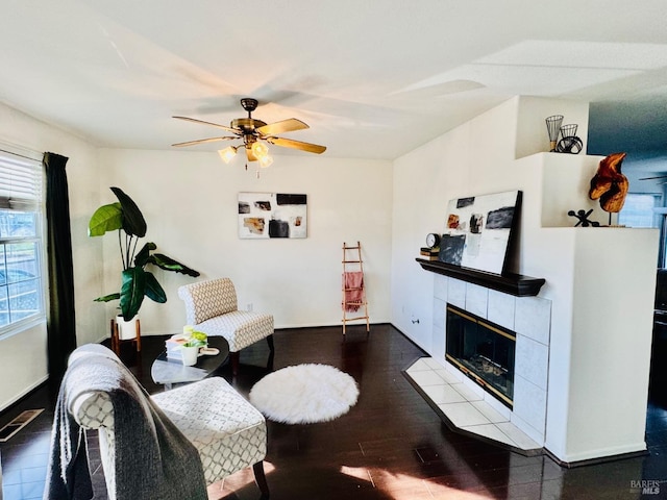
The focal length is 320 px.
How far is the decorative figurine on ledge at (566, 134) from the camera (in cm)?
248.2
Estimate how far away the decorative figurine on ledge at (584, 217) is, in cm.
228.1
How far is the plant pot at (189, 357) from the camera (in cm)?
251.8
